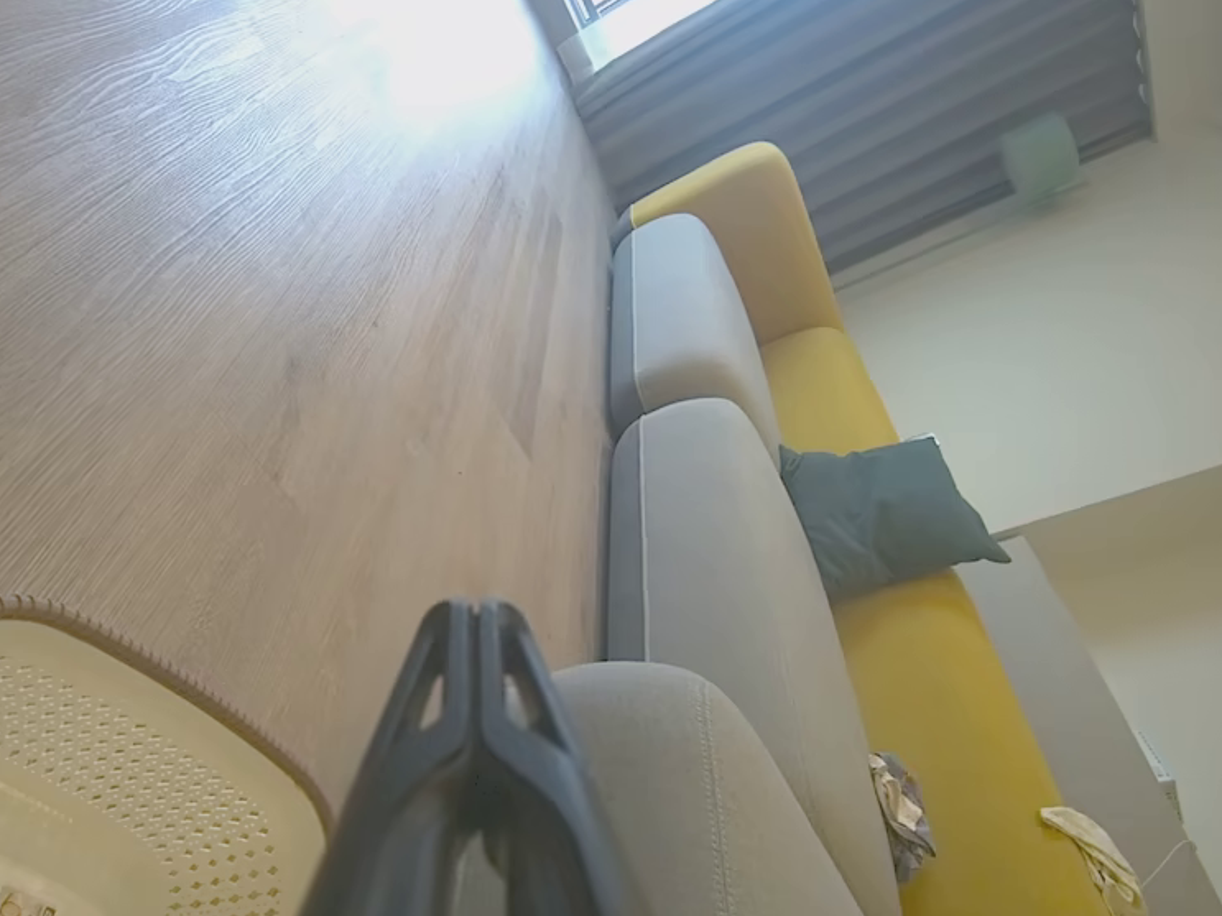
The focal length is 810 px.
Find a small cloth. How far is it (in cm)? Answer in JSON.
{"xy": [900, 795], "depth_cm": 134.7}
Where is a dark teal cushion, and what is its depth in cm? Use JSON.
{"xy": [892, 528], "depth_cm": 186.2}
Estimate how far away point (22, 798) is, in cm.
48.5
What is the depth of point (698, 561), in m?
1.43
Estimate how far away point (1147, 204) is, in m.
2.79
